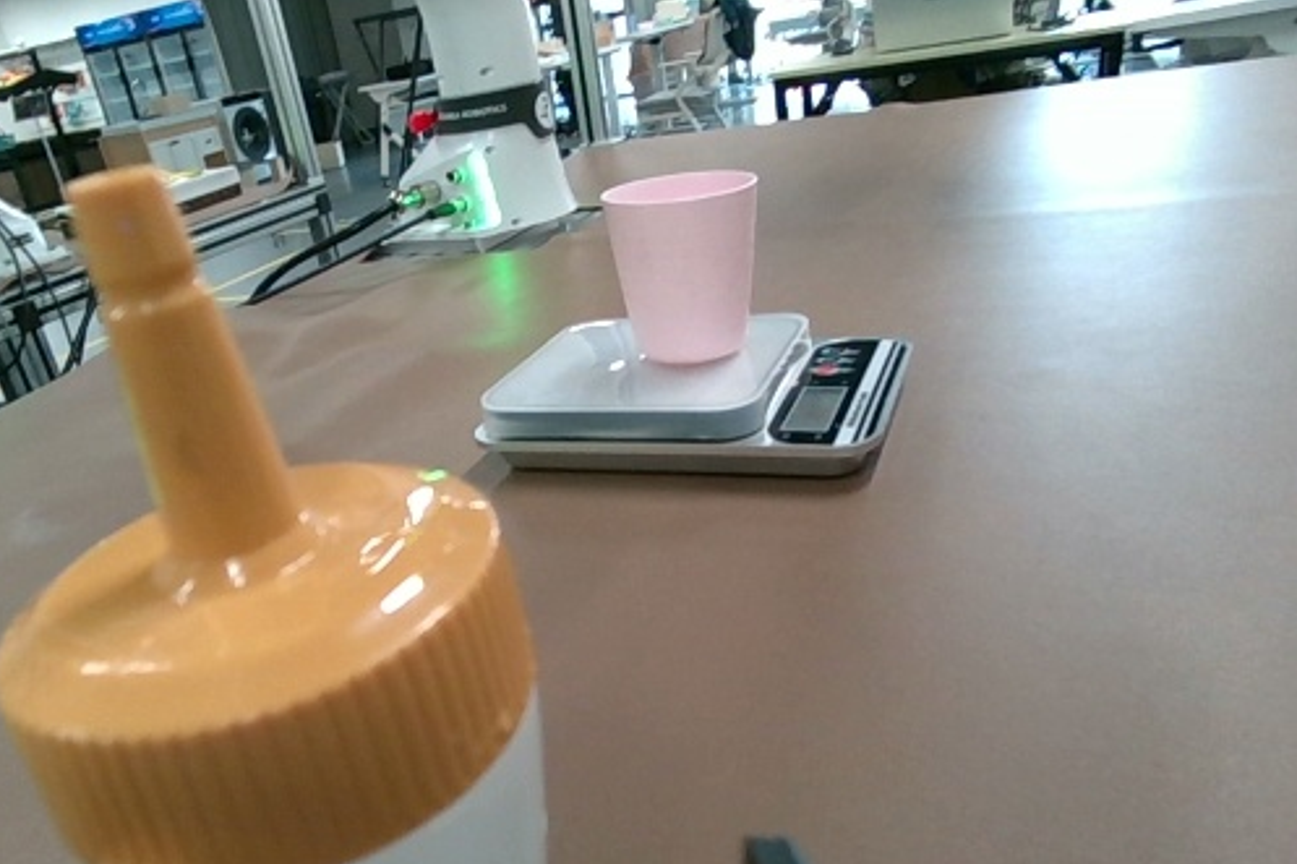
If the pale pink tapered plastic cup were nudged slightly to the left in the image, would the gap between it and the translucent orange-capped squeeze bottle at pixel (267, 700) in the photo shrink?
Answer: Yes.
If the translucent orange-capped squeeze bottle at pixel (267, 700) is towed to the left on screen, is it being pulled toward the pale pink tapered plastic cup?
Answer: No.
If I tell someone to run a cable straight from the camera to one object, which needs less cable, the translucent orange-capped squeeze bottle at pixel (267, 700) or the pale pink tapered plastic cup?
Answer: The translucent orange-capped squeeze bottle.
Would the translucent orange-capped squeeze bottle at pixel (267, 700) lead if the translucent orange-capped squeeze bottle at pixel (267, 700) and the pale pink tapered plastic cup got reeled in toward the camera together?
Answer: Yes.
